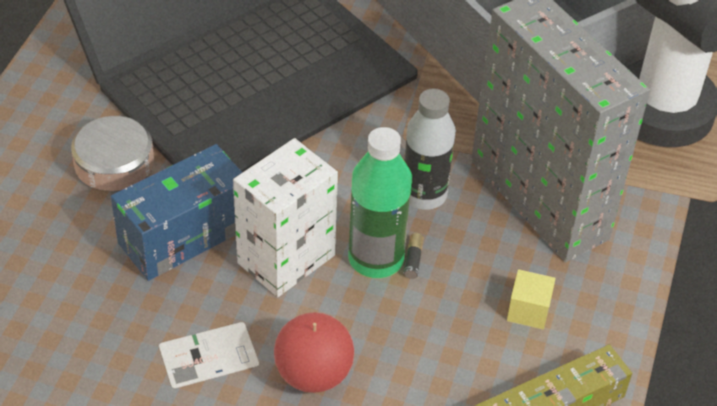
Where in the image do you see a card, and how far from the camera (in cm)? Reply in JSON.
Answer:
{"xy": [208, 354], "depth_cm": 134.0}

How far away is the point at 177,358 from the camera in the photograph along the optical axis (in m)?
1.337

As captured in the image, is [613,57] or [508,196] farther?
[508,196]

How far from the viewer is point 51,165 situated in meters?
1.496

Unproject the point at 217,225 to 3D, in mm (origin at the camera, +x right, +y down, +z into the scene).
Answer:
(-143, 23, 1409)

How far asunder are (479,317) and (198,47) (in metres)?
0.481

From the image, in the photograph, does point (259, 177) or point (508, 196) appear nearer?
point (259, 177)

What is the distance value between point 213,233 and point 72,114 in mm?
254

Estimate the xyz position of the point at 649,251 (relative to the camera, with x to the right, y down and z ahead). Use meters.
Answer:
(0.304, 0.051, 1.446)

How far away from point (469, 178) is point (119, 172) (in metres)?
0.375

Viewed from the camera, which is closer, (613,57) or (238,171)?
(613,57)

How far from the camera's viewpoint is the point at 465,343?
1361 millimetres

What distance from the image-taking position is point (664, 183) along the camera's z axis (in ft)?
4.951

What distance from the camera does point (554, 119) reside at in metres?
1.338

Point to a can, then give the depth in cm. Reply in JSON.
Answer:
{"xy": [112, 153], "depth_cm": 146.3}

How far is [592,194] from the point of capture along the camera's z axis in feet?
4.473

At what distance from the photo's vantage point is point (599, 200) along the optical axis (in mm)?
1381

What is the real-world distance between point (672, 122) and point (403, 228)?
1.162 feet

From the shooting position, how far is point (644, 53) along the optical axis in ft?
5.265
